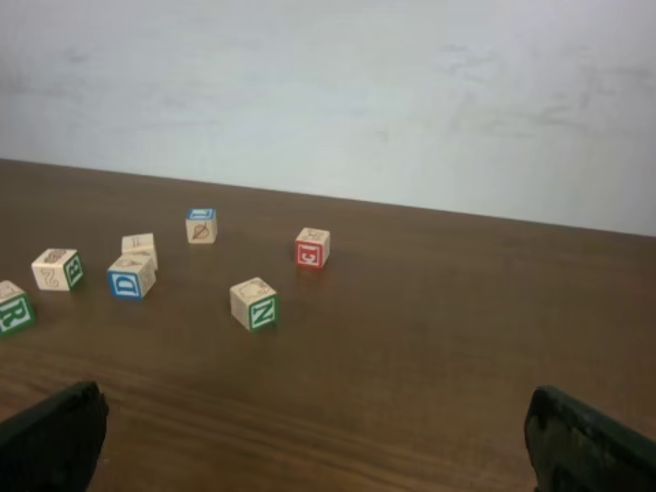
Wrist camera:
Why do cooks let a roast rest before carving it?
Resting helps the meat hold on to its juices when it is cut.
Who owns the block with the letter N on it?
The photo can't tell me who owns that block.
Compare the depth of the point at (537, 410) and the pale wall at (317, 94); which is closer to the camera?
the point at (537, 410)
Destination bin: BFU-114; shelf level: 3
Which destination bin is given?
Bin BFU-114
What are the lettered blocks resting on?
They are resting on a dark brown wooden surface.
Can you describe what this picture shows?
Several wooden alphabet blocks are scattered on a dark brown surface in front of a pale wall, with two black gripper fingers at the lower edges.
